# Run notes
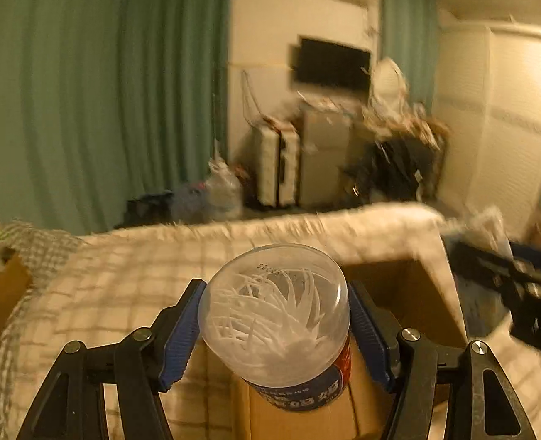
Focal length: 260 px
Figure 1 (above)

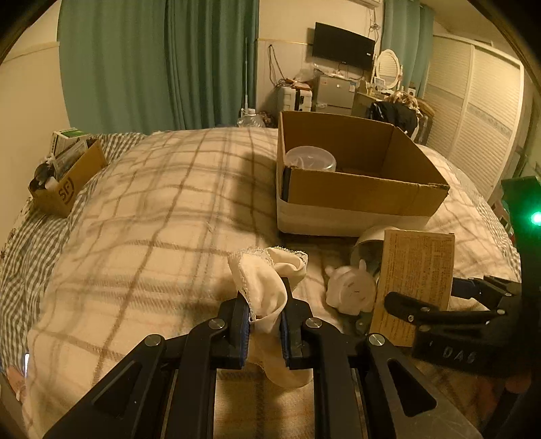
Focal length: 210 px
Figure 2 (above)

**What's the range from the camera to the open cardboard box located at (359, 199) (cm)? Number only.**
19.6

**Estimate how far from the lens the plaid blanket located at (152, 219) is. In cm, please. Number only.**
19.4

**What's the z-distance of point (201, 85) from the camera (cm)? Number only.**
174.4

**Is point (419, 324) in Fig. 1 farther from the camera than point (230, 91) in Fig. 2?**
No.

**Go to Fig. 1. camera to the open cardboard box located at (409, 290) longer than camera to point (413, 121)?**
No.

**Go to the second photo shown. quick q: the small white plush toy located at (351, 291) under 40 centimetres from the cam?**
Yes.

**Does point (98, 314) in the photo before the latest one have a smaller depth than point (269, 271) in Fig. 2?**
No.

